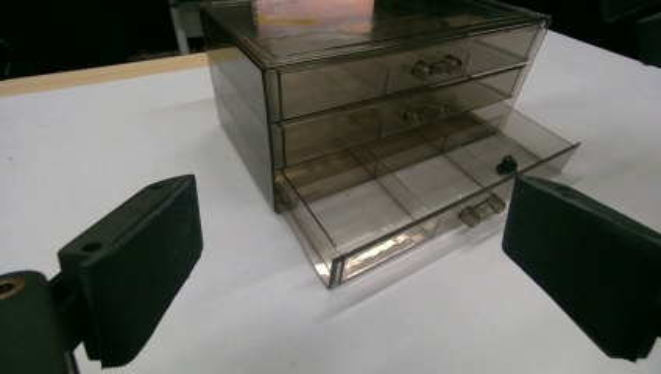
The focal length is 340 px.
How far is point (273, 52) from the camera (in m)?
0.178
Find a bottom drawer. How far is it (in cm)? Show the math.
Pixel: (387, 194)
Opposite edges: (410, 131), (452, 229)
Apparent span = sqrt((452 - 410)^2 + (229 - 131)^2) = 107 px
Physical span: about 8.0 cm
Depth = focal length * physical span / apparent span = 340 * 8.0 / 107 = 25.4 cm
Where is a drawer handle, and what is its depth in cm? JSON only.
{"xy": [491, 206], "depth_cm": 22.8}
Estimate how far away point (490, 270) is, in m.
0.210
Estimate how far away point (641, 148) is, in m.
0.320
